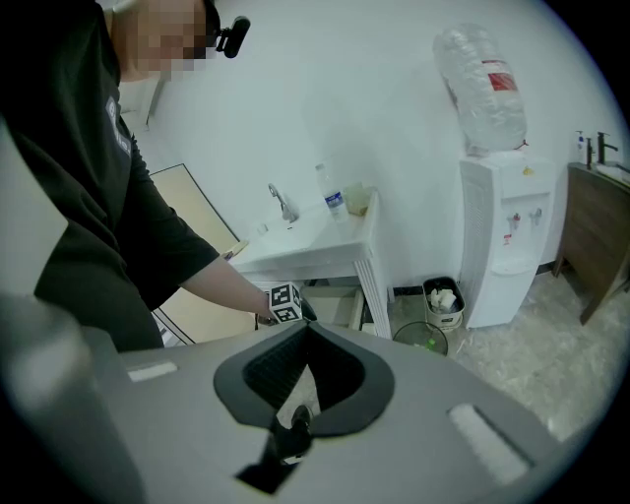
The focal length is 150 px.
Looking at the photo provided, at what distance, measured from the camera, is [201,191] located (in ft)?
4.079

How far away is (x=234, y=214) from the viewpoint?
4.038ft

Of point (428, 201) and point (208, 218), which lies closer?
point (428, 201)

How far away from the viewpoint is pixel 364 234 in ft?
1.131

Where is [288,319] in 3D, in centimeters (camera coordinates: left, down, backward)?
(6.5, 18.8, -36.7)

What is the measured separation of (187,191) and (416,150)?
1804 mm

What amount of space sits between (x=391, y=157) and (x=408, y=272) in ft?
2.292

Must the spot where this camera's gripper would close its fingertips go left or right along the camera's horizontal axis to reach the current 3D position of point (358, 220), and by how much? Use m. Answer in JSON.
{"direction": "right", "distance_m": 0.166}

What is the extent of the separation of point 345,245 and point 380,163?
20.99 inches

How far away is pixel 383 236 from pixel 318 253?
58.2cm

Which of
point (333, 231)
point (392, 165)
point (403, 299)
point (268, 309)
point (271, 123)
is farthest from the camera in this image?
point (403, 299)

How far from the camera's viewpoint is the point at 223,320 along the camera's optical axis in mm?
1140

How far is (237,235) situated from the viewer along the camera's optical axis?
4.563ft

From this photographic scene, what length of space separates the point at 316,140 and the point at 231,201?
2.884 ft

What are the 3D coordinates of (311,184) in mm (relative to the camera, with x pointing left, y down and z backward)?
(11, -367, -815)

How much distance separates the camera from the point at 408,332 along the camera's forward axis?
0.777 m

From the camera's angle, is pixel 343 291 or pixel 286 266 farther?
pixel 343 291

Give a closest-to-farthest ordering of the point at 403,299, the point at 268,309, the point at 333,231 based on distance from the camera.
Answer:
the point at 268,309, the point at 333,231, the point at 403,299

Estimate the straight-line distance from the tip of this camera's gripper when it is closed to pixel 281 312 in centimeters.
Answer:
27.7

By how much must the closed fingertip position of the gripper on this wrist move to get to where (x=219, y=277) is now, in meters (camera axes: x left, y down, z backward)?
(0.205, 0.012, -0.191)

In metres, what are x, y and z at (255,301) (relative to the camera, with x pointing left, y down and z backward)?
(0.146, 0.135, -0.349)

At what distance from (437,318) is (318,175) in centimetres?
89.5

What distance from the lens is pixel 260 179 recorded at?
925 mm

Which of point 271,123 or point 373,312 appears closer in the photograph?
point 373,312

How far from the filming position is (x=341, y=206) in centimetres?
53.8

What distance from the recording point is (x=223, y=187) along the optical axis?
43.25 inches

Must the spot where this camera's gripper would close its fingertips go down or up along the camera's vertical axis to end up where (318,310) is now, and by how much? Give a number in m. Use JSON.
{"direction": "down", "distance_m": 0.196}
